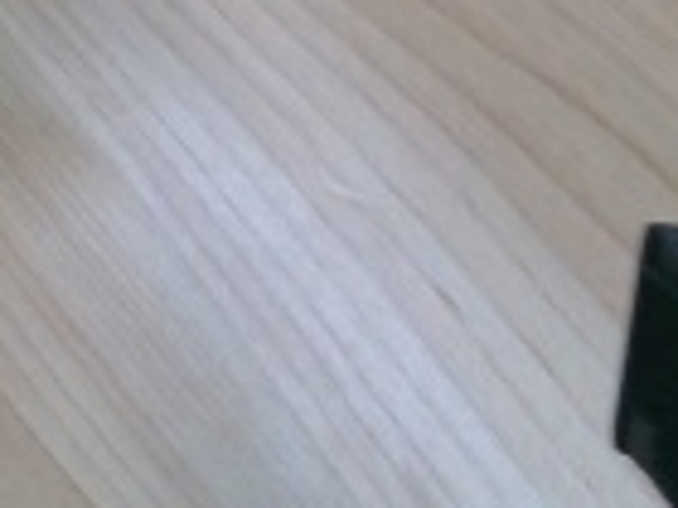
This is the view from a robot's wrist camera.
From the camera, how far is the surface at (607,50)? 8.3 inches.
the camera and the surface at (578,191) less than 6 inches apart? No.
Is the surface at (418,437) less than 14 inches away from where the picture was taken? Yes.
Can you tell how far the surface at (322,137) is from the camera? 7.8 inches.
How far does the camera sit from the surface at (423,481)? 6.8 inches.
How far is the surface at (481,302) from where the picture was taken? 7.3 inches.
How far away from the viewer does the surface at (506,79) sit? 8.1 inches.
